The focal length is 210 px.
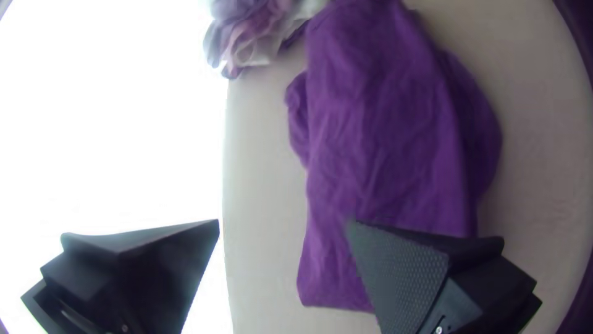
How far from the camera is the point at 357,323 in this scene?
17.4cm

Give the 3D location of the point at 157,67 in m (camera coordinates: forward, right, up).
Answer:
(0.474, -0.347, 0.292)

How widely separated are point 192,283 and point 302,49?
340 mm

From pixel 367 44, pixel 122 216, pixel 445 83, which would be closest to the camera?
pixel 445 83

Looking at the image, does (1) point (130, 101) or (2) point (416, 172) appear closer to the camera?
(2) point (416, 172)

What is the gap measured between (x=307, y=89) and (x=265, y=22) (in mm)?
152

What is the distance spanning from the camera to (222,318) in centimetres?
35.2

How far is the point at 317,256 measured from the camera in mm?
167

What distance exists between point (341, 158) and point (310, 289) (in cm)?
11.9

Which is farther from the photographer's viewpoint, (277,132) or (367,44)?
(277,132)

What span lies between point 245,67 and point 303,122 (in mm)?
284

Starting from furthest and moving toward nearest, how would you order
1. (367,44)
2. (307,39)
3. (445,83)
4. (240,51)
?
(240,51) > (307,39) > (367,44) > (445,83)

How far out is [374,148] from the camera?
0.142 metres

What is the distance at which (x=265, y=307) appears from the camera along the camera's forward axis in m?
0.272

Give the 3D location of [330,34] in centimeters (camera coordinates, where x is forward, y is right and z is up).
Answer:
(17.7, 4.9, 13.6)

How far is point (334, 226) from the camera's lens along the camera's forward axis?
158 mm

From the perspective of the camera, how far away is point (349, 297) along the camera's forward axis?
14.7cm

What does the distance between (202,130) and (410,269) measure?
21.70 inches

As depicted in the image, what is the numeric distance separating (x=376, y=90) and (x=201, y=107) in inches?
19.70

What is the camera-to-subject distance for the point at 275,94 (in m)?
0.331

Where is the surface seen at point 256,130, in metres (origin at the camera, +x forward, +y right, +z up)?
(0.351, -0.042, 0.068)

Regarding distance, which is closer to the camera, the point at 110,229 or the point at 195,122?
the point at 110,229

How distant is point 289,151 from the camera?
289 mm
